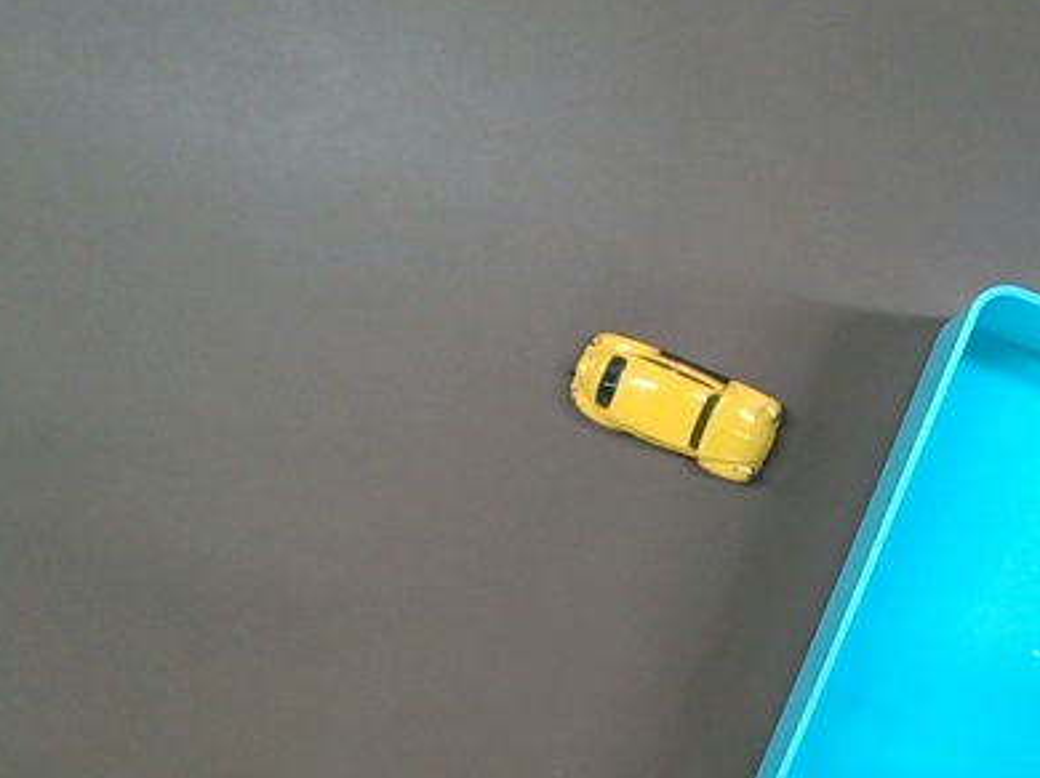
### What's the depth of the yellow beetle car seen at x=633, y=387 in this frame? (in inches) A rough figure will do.
Close to 20 in.

### Is the yellow beetle car seen at x=633, y=387's width under 1 in? (yes/no)
no

### Compute the real length of the yellow beetle car seen at x=633, y=387. (in inches) A rough figure will do.
It comes to about 4 in.

